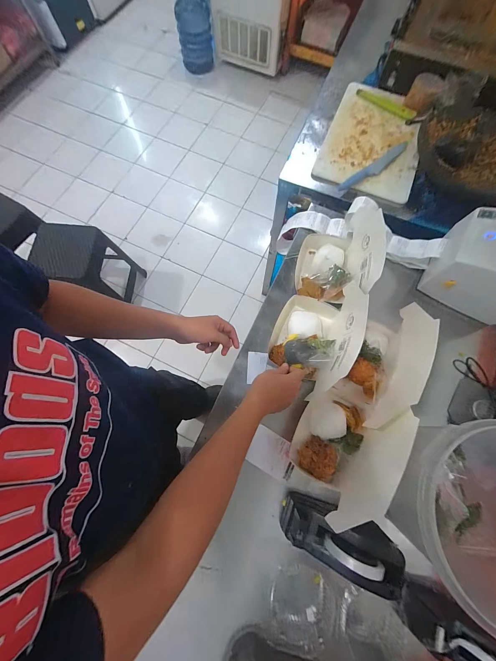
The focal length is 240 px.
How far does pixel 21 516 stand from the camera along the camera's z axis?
180 millimetres

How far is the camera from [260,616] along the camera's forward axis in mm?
456

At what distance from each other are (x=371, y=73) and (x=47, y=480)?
4.397 ft

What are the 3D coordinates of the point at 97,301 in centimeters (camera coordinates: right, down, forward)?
(-26.6, -5.1, 43.3)

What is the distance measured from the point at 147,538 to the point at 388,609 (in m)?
0.501

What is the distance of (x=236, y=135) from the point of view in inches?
74.90

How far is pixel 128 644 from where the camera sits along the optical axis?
0.225 meters

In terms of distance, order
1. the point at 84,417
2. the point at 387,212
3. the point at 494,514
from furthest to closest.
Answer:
the point at 387,212 → the point at 494,514 → the point at 84,417

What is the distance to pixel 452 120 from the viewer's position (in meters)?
0.748

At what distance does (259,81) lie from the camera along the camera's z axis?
203.8cm

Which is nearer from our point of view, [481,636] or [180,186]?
[481,636]

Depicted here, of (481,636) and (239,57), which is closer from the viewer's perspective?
(481,636)

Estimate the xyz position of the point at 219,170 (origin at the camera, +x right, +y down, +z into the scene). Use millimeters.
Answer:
(-211, -1197, 1825)

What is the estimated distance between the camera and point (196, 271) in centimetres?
158.8

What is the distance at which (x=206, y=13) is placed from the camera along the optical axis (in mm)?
1734

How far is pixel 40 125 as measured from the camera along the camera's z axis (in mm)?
1843

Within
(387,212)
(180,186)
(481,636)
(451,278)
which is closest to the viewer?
(481,636)

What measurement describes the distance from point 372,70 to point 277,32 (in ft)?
5.319

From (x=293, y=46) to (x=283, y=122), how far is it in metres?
0.555

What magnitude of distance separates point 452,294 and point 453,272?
85 mm

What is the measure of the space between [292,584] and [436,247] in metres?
0.814

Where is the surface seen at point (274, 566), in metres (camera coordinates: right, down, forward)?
(0.051, 0.461, 0.476)

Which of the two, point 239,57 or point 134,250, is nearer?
point 134,250
